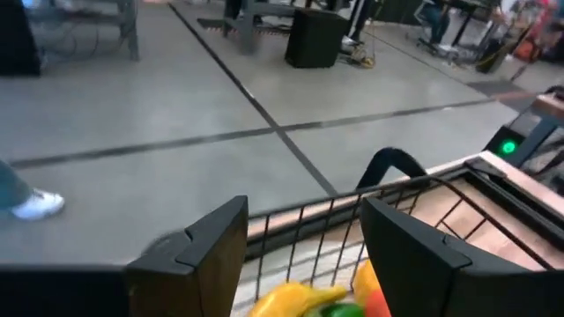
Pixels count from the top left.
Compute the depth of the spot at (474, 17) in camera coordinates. The camera is 4077 mm from the spot at (474, 17).
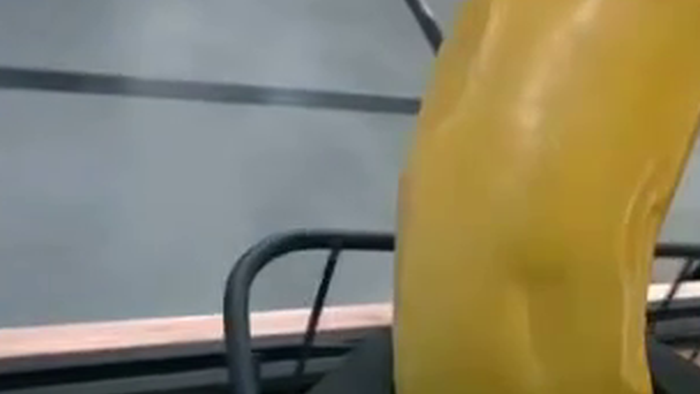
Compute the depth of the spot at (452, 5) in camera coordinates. The camera is 2477 mm from the spot at (452, 5).
